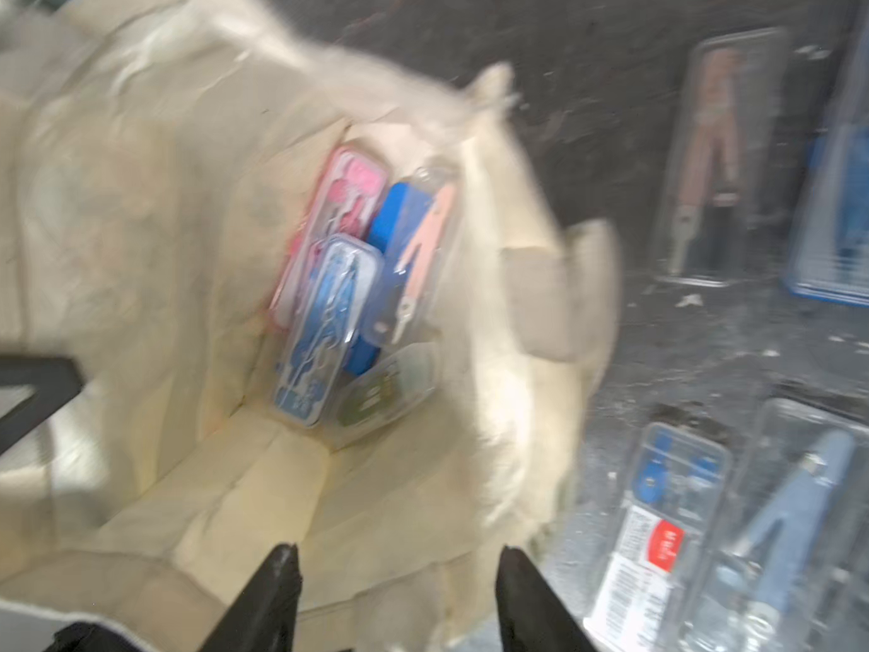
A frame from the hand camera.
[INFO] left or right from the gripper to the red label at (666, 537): right
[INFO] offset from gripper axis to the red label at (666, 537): 5.9 inches to the right, 5.1 inches down
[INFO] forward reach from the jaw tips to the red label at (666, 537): 4.3 inches
